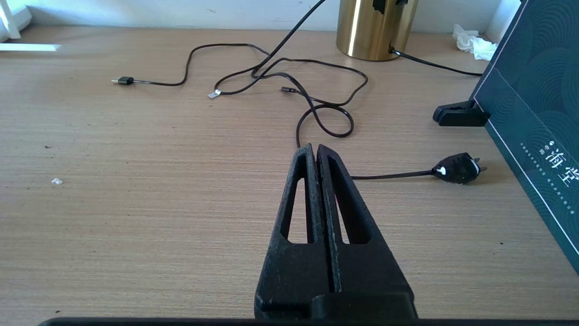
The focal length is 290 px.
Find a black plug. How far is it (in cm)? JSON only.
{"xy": [457, 170], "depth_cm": 30.9}
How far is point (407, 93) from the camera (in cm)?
42.8
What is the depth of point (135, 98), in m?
0.414
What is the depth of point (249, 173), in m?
0.321
